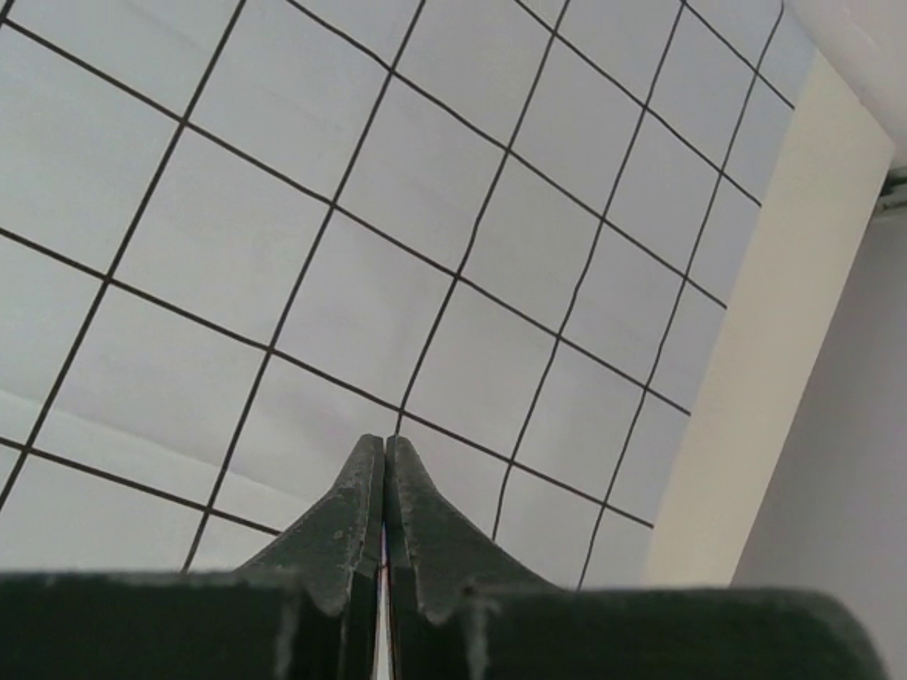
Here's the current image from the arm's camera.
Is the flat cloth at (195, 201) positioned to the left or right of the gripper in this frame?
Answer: left
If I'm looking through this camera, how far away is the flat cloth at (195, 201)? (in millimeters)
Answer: 316
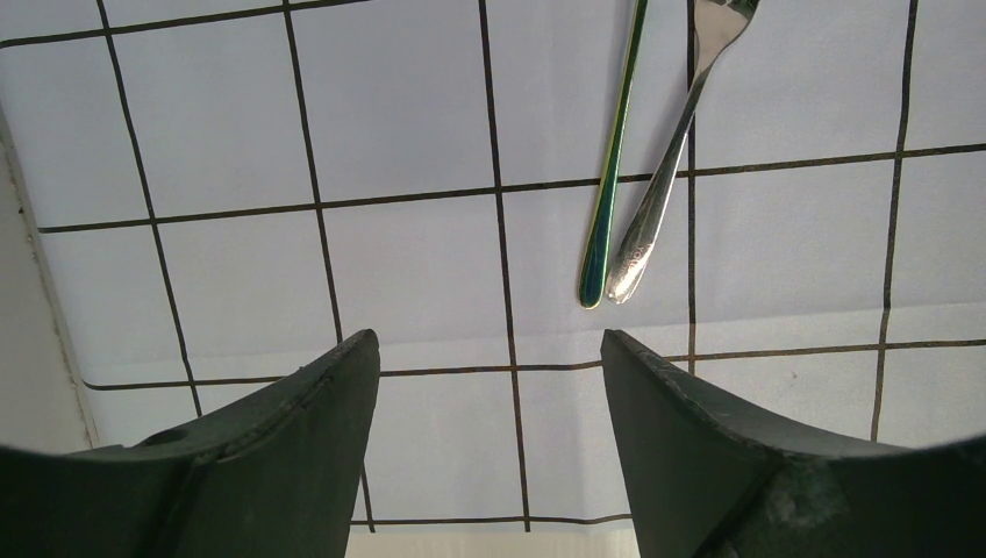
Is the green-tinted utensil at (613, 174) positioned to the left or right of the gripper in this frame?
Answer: right
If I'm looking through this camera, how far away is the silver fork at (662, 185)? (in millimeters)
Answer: 212
